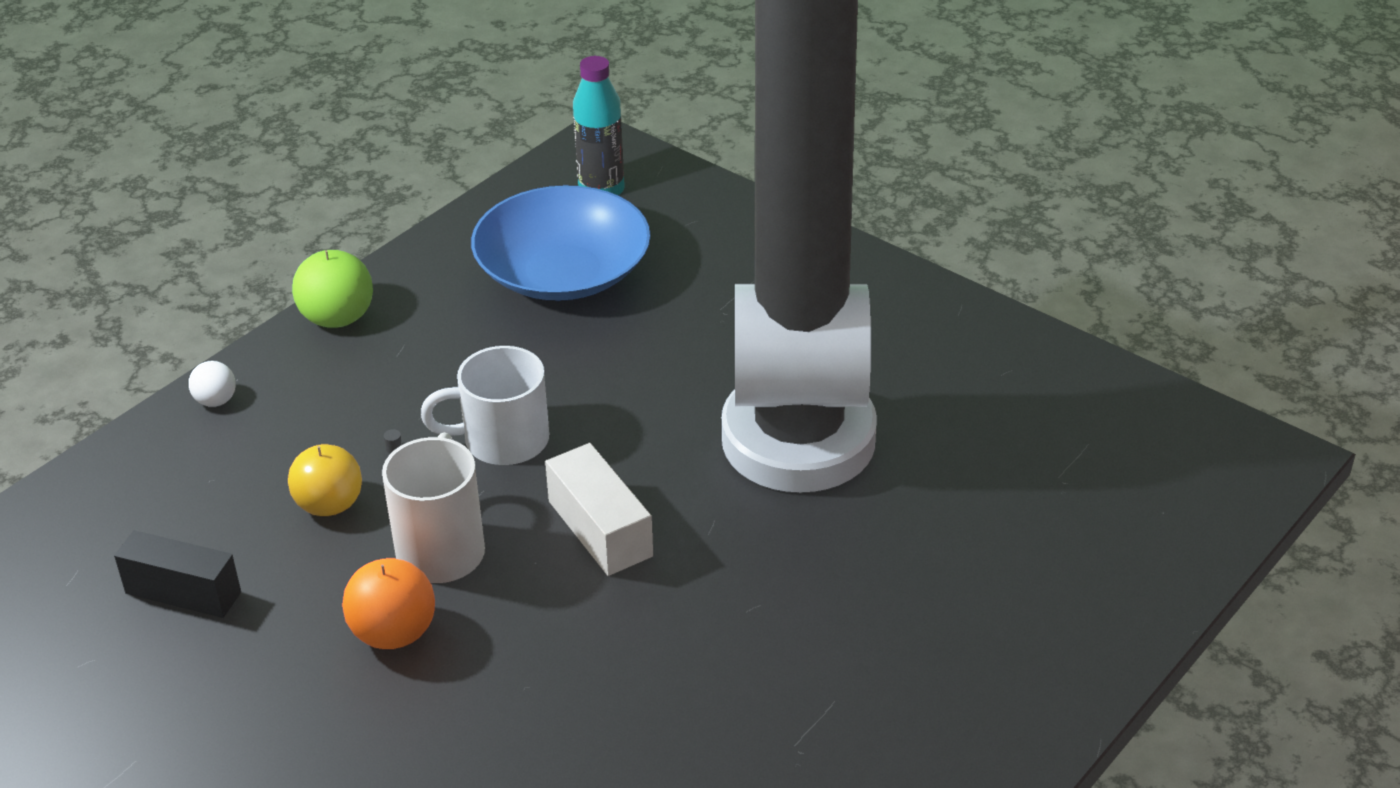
the cap at (x=392, y=440) depth - 1.81 meters
the bowl at (x=560, y=241) depth (from camera) - 2.05 meters
measured distance the cap at (x=392, y=440) to the mug at (x=498, y=420) - 0.11 meters
range to the mug at (x=498, y=420) - 1.77 meters
dist pixel (x=1126, y=139) to the bowl at (x=560, y=241) - 1.65 meters
farther-by pixel (x=1134, y=196) vs pixel (x=789, y=620) - 1.64 meters
foreground pick, pixel (x=574, y=294) vs pixel (x=689, y=62) - pixel (x=574, y=294)
